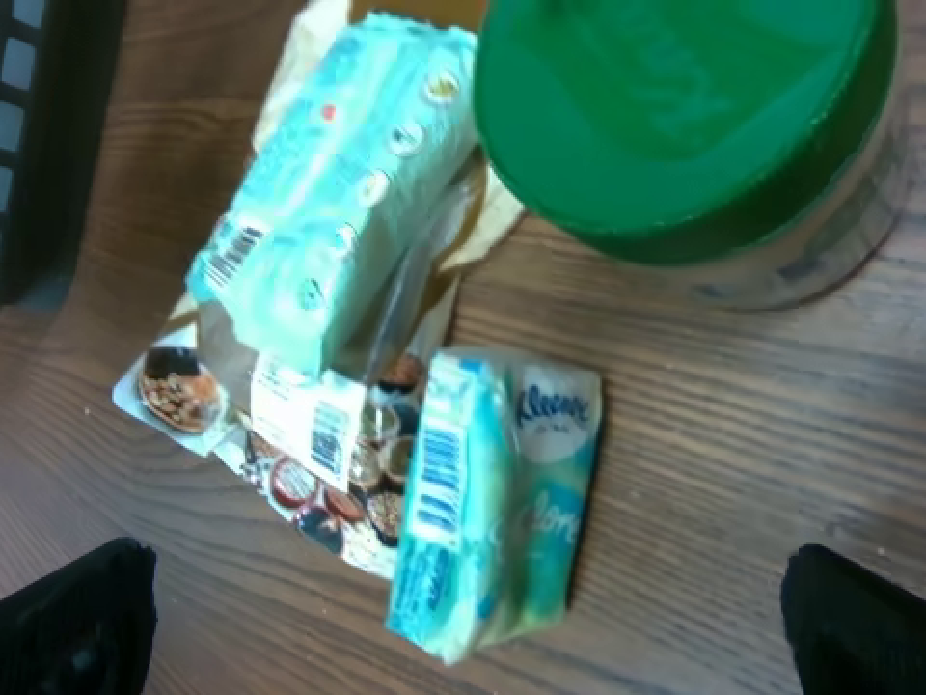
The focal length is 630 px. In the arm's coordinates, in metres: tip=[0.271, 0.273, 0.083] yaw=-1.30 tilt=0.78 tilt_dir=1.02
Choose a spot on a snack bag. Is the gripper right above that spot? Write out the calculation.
Snack bag: at (504, 450)
Spot straight below the gripper: (675, 505)
Error right in the image ≈ -0.026 m
Error up in the image ≈ 0.015 m
Image right, in the arm's axes = (cos(yaw), sin(yaw)) = (cos(-1.30), sin(-1.30)) = (0.267, -0.964)
Image up, in the arm's axes = (-sin(yaw), cos(yaw)) = (0.964, 0.267)
Move = error right × image right + error up × image up = -0.026 × (0.267, -0.964) + 0.015 × (0.964, 0.267) = (0.008, 0.029) m
Goal = tip + move = (0.271, 0.273) + (0.008, 0.029) = (0.279, 0.302) m
Length of the move = √(0.008² + 0.029²) = 0.030 m
Lined up (within 0.02 m)? 0.030 ≥ 0.02, so no
